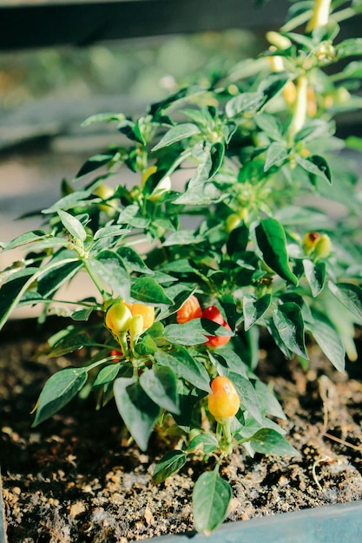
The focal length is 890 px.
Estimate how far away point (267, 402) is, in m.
0.643
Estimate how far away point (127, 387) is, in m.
0.539
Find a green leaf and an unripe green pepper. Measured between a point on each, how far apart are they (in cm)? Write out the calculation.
Green leaf: at (135, 409), depth ≈ 52.0 cm
Unripe green pepper: at (118, 318), depth ≈ 55.8 cm
Offset across the image ≈ 5.3 cm
Depth offset = 55.8 - 52.0 = 3.8 cm
Total distance = √(offset across the image² + depth offset²) = √(5.3² + 3.8²) = 6.5 cm
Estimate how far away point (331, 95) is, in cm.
79.3
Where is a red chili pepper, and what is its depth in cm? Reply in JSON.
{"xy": [220, 321], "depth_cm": 60.8}
